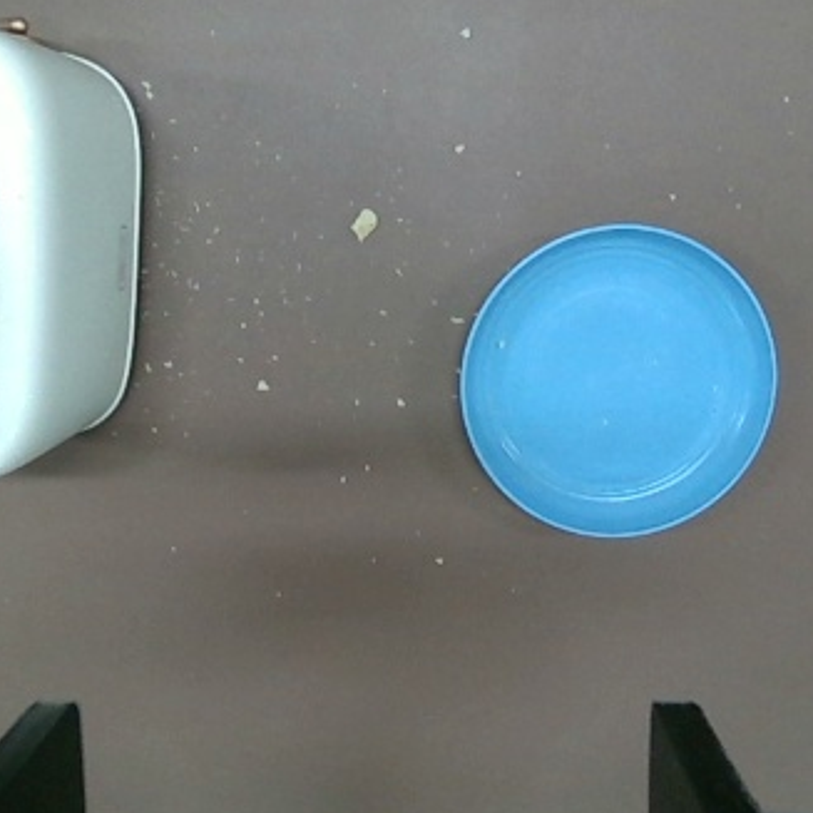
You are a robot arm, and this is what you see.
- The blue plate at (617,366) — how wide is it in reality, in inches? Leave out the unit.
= 7.8
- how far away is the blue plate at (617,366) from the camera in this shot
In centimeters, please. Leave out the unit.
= 61.9
